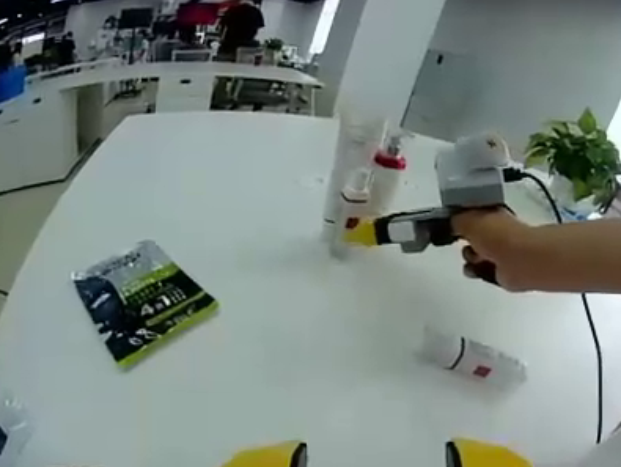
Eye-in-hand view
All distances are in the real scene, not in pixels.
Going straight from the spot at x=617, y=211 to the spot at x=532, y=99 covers 2180 millimetres.
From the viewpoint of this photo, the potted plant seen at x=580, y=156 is 762 millimetres away.
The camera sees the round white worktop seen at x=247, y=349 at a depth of 280 millimetres.
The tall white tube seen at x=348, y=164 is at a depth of 391 millimetres.
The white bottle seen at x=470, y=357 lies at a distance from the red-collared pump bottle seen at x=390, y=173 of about 238 millimetres.
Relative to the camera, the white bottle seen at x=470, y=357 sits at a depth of 278 millimetres.
